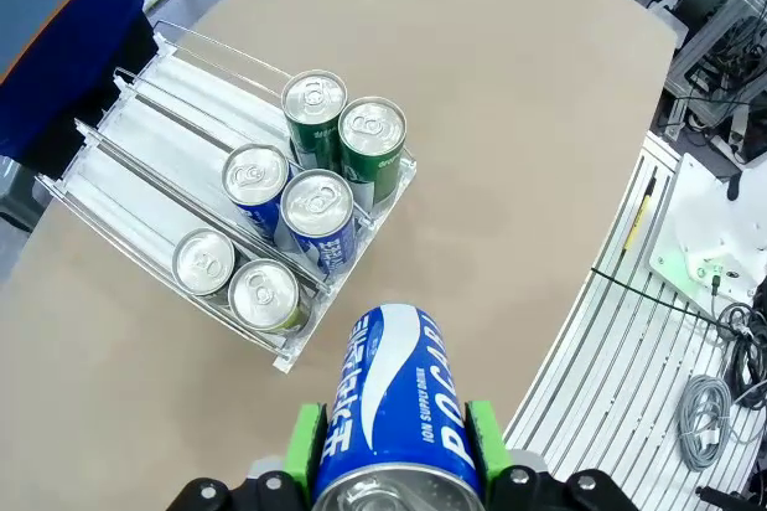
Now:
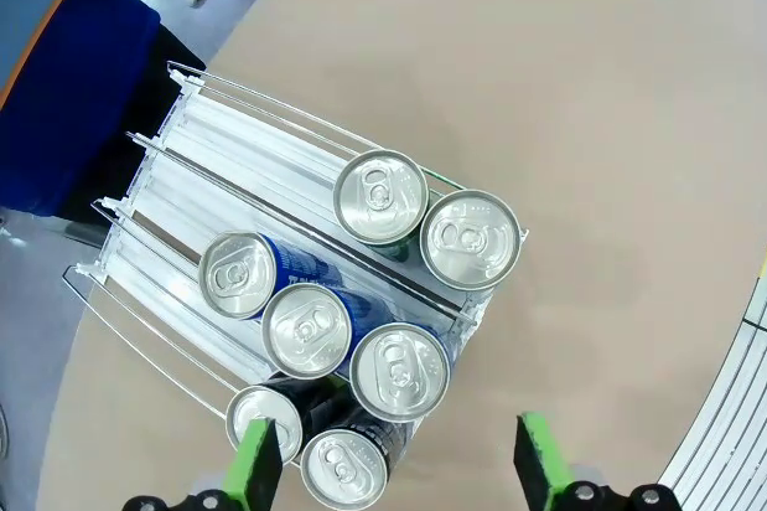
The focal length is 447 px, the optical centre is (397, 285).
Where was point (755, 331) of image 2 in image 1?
[625, 291]
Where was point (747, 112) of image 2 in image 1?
[608, 103]
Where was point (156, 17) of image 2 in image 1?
[141, 1]
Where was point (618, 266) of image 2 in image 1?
[490, 201]
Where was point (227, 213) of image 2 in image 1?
[182, 144]
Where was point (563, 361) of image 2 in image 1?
[443, 270]
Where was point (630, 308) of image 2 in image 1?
[499, 234]
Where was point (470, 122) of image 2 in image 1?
[381, 92]
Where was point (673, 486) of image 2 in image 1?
[557, 428]
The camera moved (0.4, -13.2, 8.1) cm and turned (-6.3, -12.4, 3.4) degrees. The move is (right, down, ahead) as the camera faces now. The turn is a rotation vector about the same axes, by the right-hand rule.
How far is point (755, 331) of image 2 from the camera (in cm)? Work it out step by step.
Match in image 1: (625, 291)
Lens distortion: too large to triangulate
Depth by eye ~ 43.8 cm
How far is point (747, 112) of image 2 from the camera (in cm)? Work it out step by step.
Match in image 1: (608, 103)
Lens distortion: too large to triangulate
Depth by eye ~ 32.8 cm
